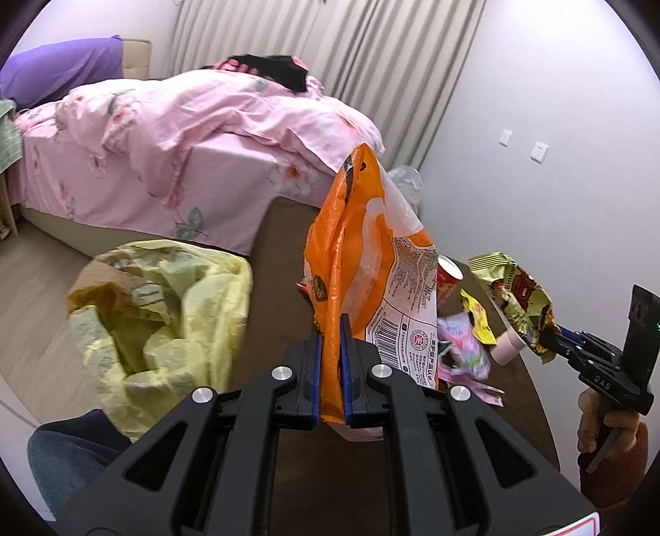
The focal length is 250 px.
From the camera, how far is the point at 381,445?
0.19 metres

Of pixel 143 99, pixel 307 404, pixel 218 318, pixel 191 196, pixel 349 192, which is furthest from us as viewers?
pixel 191 196

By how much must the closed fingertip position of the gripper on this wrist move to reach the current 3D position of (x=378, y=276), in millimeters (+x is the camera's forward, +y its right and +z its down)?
(17, 30, -27)

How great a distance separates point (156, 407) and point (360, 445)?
202 mm

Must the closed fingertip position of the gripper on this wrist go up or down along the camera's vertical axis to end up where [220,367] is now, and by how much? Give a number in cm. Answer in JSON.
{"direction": "down", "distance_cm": 6.6}

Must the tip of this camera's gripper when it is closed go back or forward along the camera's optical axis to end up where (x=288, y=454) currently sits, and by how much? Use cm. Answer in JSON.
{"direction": "forward", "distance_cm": 3.1}

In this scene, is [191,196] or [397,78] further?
[397,78]

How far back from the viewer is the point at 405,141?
2.02 m

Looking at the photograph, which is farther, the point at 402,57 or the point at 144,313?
the point at 402,57

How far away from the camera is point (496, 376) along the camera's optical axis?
32.6cm

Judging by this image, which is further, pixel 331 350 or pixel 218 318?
pixel 218 318

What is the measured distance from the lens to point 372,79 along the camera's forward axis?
1708 mm

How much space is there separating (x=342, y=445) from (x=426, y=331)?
0.13 metres

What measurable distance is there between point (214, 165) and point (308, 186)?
215mm

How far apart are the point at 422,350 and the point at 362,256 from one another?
83 millimetres

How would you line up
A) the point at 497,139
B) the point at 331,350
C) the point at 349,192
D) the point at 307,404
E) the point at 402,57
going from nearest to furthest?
the point at 307,404 < the point at 331,350 < the point at 349,192 < the point at 497,139 < the point at 402,57

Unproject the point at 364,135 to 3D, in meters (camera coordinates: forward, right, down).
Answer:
(0.492, 0.081, -0.274)

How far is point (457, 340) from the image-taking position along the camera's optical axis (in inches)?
12.90

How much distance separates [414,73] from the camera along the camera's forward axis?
162.7cm

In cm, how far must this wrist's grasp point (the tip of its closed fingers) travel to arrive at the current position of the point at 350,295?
2.2

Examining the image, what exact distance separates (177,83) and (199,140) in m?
0.18

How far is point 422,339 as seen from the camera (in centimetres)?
16.4

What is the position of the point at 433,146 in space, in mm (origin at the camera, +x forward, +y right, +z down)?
(1933, 941, -1030)

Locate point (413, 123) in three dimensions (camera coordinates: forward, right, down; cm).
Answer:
(191.3, 77.3, -124.4)

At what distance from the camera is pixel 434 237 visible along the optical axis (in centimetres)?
159.9

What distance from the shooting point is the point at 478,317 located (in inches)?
16.88

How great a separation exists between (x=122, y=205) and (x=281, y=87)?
59.4cm
